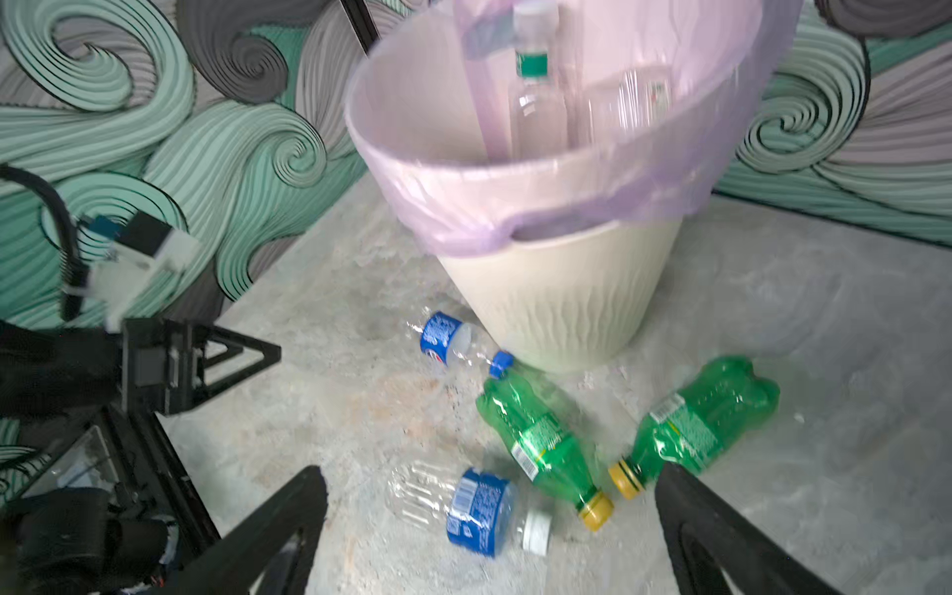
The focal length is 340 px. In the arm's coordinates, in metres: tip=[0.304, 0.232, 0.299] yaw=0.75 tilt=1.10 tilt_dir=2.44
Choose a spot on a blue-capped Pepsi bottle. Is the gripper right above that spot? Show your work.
Blue-capped Pepsi bottle: pixel (452, 343)
Spot straight below the gripper: (550, 525)
Gap right in the image ≈ -0.097 m
Gap up in the image ≈ 0.175 m
Image right, in the arm's axes = (cos(yaw), sin(yaw)) = (cos(0.75), sin(0.75)) = (0.732, 0.682)
Image up, in the arm's axes = (-sin(yaw), cos(yaw)) = (-0.682, 0.732)
Move = gap right * image right + gap up * image up = -0.097 * (0.732, 0.682) + 0.175 * (-0.682, 0.732) = (-0.190, 0.062) m
New position = tip + move = (0.304, 0.232) + (-0.190, 0.062) = (0.114, 0.294) m
Length of the move = sqrt((-0.190)^2 + 0.062^2) = 0.200 m
Lined up (within 0.02 m)? 0.200 >= 0.02, so no
